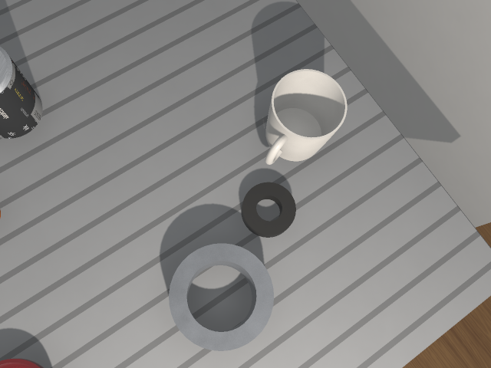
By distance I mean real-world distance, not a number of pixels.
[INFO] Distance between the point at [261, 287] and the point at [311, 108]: 24.5 centimeters
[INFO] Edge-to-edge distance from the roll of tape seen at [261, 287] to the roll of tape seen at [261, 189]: 3.0 centimeters
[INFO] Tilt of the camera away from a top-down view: 17 degrees
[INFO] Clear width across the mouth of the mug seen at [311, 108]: 8.2 centimeters
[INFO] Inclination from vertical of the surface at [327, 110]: 4 degrees
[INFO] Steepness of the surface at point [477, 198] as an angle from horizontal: 90 degrees
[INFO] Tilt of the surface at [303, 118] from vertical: 90 degrees
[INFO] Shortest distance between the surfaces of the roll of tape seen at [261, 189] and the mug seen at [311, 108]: 2.2 centimeters
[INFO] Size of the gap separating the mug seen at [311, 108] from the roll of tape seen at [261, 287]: 10.5 centimeters
